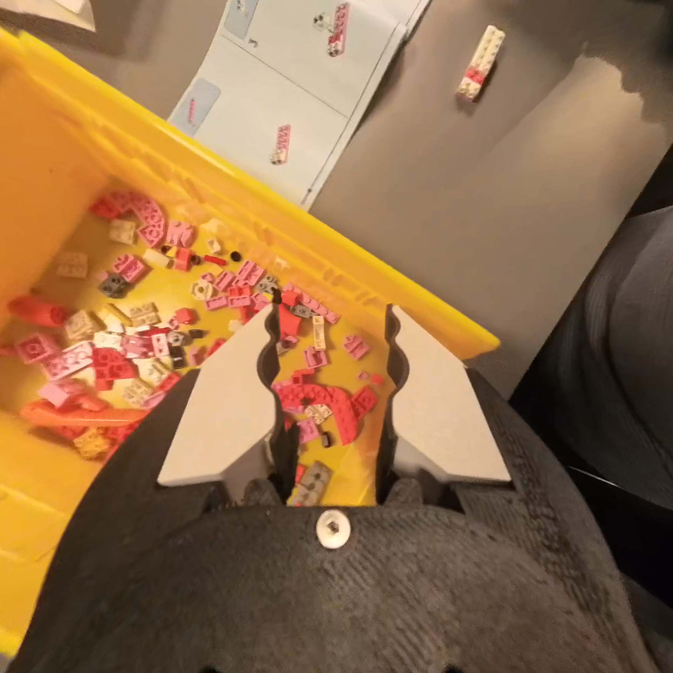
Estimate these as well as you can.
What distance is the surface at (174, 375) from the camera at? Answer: 207 mm
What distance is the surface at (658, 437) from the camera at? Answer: 223 mm
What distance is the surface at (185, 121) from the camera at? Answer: 218 mm
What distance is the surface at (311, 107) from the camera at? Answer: 229 mm
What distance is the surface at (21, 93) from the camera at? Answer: 142 mm
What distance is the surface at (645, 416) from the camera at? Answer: 226 mm
